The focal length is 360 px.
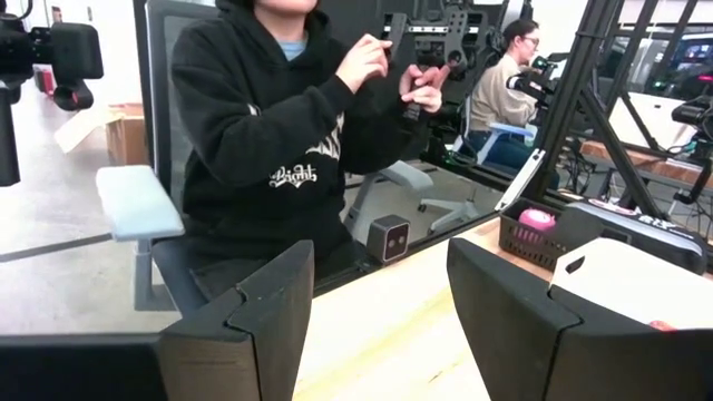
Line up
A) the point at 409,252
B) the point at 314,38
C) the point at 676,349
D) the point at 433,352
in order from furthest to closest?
1. the point at 314,38
2. the point at 409,252
3. the point at 433,352
4. the point at 676,349

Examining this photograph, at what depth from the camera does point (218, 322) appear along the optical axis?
0.061 metres

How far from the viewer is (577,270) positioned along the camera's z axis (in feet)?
1.272

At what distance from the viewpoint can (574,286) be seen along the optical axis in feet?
1.210

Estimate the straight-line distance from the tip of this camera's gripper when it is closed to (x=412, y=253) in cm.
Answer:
40.1

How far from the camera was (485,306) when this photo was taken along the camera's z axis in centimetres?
8.3

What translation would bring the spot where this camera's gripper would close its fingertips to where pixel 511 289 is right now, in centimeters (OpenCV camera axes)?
(2.1, -0.1, -3.6)

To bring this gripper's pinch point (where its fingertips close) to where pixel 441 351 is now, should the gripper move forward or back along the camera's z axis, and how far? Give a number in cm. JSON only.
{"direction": "forward", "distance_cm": 23.9}

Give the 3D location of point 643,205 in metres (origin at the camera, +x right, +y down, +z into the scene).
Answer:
(0.490, 0.007, 0.612)

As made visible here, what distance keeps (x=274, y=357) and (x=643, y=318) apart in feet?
1.457

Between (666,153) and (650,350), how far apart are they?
1907 mm

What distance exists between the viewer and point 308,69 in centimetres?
61.2

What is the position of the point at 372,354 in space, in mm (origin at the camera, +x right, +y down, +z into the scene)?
(16, 142, 336)

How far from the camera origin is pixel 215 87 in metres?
0.519

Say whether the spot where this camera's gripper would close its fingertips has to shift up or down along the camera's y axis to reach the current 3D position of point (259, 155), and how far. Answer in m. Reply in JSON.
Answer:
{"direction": "up", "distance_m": 0.084}

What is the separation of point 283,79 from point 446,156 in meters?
0.468

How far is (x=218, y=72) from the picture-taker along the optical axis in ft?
1.729

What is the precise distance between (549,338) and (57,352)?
0.067 m

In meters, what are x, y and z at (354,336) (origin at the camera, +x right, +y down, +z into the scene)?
(-0.001, 0.132, 0.354)

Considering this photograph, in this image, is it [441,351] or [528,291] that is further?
[441,351]

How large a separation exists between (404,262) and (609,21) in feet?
1.755

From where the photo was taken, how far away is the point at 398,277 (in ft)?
1.472

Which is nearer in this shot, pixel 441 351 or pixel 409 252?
pixel 441 351

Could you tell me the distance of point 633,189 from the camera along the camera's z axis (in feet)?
2.029

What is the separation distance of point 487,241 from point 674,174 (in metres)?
1.282

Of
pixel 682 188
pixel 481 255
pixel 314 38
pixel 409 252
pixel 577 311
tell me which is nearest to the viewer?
pixel 577 311

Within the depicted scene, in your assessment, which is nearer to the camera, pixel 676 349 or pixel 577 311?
pixel 676 349
